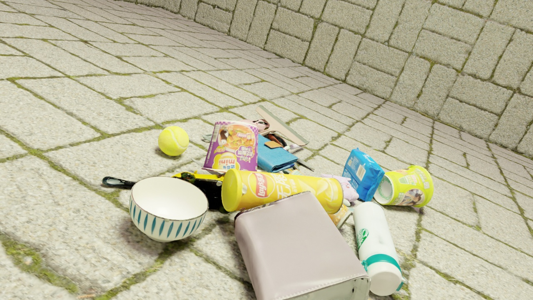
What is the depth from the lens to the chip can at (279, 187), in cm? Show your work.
Edge pixels: (221, 190), (343, 193)
Real size across the view ~ 21.5 cm
Size in the image = sqrt((343 - 221)**2 + (193 - 190)**2) = 122 px
Focal length ~ 380 px
Distance = focal length * real size / size in the image = 380 * 21.5 / 122 = 67.0 cm
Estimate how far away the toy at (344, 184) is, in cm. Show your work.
Edge pixels: (323, 174), (352, 202)
Real size across the view ~ 10.1 cm
Size in the image = sqrt((352 - 323)**2 + (202 - 174)**2) = 40 px
Distance = focal length * real size / size in the image = 380 * 10.1 / 40 = 96.0 cm
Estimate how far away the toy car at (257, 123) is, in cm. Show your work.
Edge pixels: (241, 119), (261, 132)
Real size across the view ~ 7.2 cm
Size in the image = sqrt((261 - 241)**2 + (132 - 119)**2) = 24 px
Distance = focal length * real size / size in the image = 380 * 7.2 / 24 = 114.0 cm
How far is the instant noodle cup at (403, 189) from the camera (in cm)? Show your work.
Edge pixels: (375, 192), (433, 192)
Real size across the view ~ 15.1 cm
Size in the image = 433 - 375 = 58 px
Distance = focal length * real size / size in the image = 380 * 15.1 / 58 = 98.9 cm
